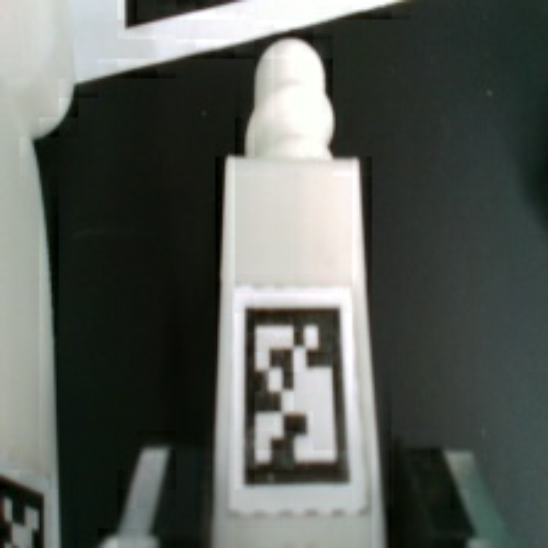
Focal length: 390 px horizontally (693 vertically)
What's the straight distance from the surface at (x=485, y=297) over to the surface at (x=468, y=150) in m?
Roughly 0.029 m in a straight line.
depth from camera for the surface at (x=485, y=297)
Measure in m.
I'd say 0.112 m.
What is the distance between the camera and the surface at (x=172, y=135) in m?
0.125 m.
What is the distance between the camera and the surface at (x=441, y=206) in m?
0.120 m, roughly.
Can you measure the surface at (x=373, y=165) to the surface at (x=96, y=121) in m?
Straight line: 0.090 m.
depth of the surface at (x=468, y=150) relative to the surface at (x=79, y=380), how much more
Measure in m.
Around 0.021 m, I think.
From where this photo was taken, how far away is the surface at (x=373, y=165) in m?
That's 0.123 m.
